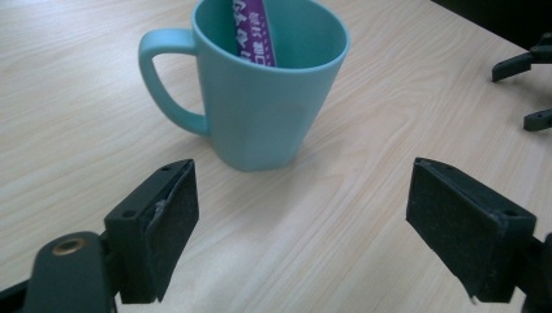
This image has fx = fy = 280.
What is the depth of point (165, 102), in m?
0.182
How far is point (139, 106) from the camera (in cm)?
23.6
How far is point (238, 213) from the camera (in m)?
0.196
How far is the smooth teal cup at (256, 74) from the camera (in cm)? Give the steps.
True size: about 9.2 cm
Endpoints: (174, 29), (319, 109)
Size in the image = sqrt((319 - 174)^2 + (109 - 29)^2) = 166 px
Distance from the camera = focal length * true size / size in the image = 280 * 9.2 / 166 = 15.5 cm
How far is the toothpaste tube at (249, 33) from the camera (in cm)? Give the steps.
True size: about 1.9 cm
Endpoints: (235, 36), (269, 30)
Size in the image = sqrt((269 - 235)^2 + (36 - 30)^2) = 35 px
Distance from the camera = focal length * true size / size in the image = 280 * 1.9 / 35 = 15.2 cm
